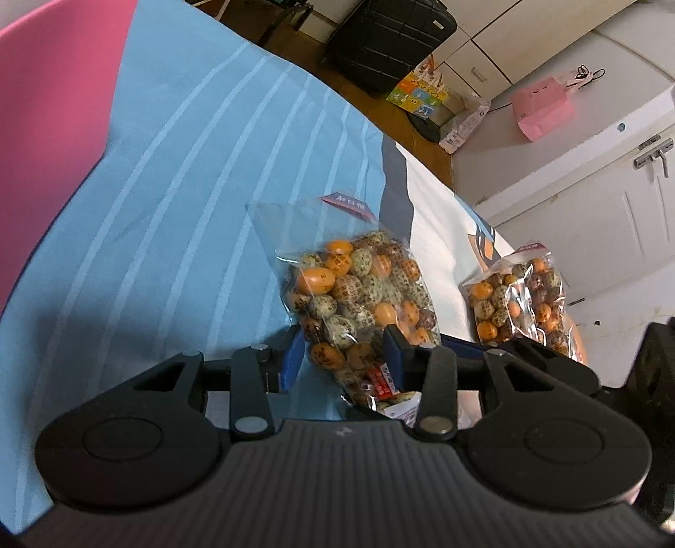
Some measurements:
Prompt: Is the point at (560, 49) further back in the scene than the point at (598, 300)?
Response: No

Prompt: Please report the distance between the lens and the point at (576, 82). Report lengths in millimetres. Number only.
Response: 857

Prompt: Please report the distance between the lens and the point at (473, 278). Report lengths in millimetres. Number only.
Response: 267

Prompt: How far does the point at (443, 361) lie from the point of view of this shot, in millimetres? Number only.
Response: 93

